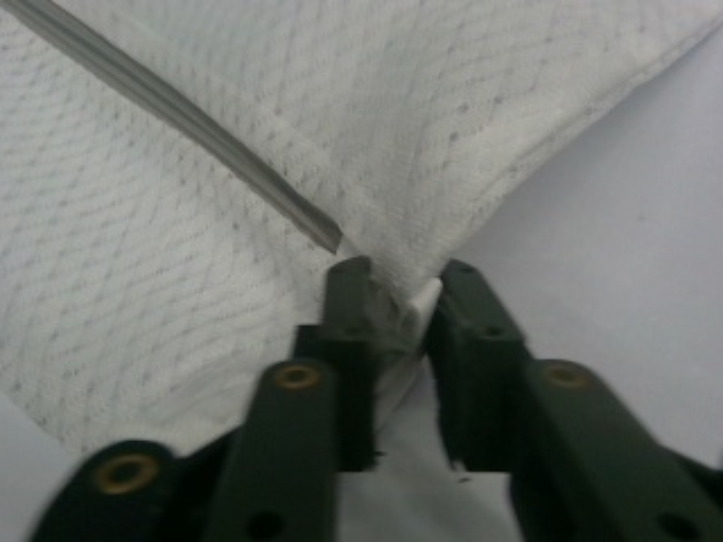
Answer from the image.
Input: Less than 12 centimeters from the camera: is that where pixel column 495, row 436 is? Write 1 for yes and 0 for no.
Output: 1
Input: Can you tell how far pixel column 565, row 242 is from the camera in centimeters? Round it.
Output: 13 centimeters
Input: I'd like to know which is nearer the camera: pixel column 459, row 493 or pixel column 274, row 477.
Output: pixel column 274, row 477
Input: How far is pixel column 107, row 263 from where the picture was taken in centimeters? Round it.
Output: 12 centimeters
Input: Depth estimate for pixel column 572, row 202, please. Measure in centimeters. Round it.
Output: 14 centimeters
